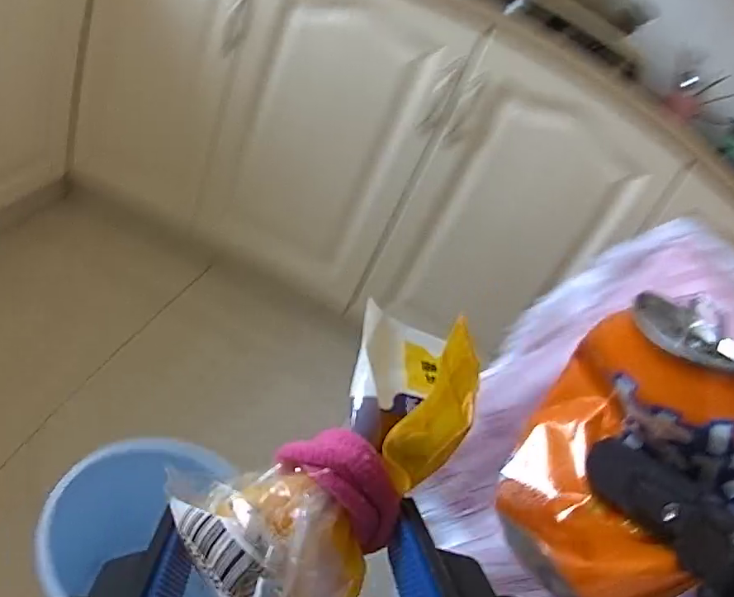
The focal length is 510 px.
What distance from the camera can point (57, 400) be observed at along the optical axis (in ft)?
2.517

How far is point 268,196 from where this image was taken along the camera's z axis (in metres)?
1.052

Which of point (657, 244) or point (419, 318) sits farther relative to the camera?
point (419, 318)

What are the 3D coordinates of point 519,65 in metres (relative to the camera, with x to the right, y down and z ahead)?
(0.269, -0.402, 0.780)

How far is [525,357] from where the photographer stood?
1.199 feet

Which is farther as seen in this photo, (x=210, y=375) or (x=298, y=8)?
(x=210, y=375)

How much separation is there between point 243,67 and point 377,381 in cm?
95.8

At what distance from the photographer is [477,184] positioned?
2.998ft

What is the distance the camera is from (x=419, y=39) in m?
0.808

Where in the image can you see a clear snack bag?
(275, 561)

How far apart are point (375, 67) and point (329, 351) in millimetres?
623

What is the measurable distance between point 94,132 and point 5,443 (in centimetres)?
77.9

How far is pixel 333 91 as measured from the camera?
90.0cm

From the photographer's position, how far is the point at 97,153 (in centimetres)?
110.4

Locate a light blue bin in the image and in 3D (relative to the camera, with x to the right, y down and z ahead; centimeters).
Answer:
(109, 518), at (-32.4, 27.4, 54.1)

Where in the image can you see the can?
(567, 509)

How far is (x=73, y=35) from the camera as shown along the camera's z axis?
91.9 cm

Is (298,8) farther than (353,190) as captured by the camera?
No

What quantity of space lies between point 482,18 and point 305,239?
1.911 ft

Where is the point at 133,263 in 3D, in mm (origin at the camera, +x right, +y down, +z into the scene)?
(-543, -96, 1113)
